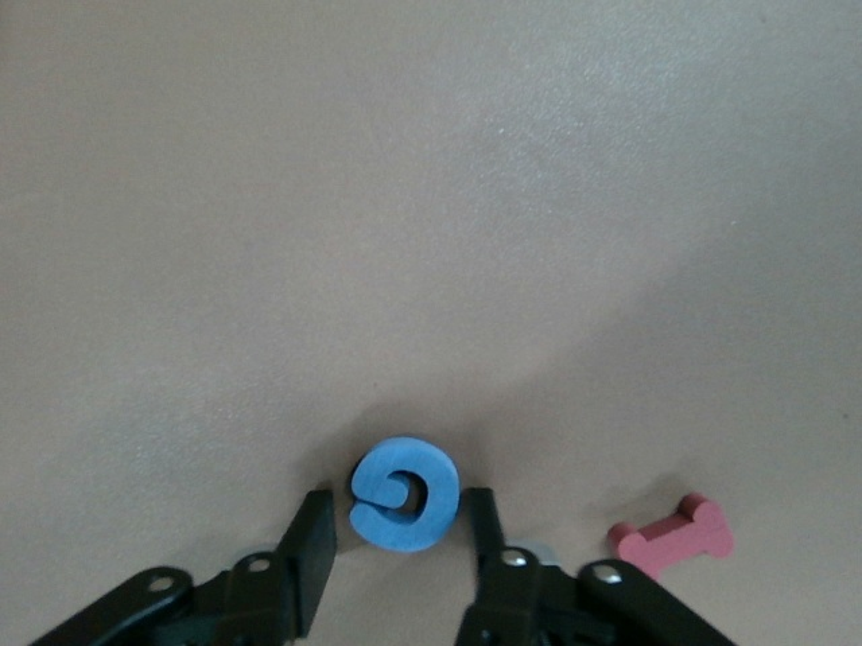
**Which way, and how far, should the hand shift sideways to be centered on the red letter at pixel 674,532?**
80 mm to the right.

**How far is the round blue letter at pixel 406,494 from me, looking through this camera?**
About 149 mm.

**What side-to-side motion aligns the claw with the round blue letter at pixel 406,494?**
3 mm to the right.

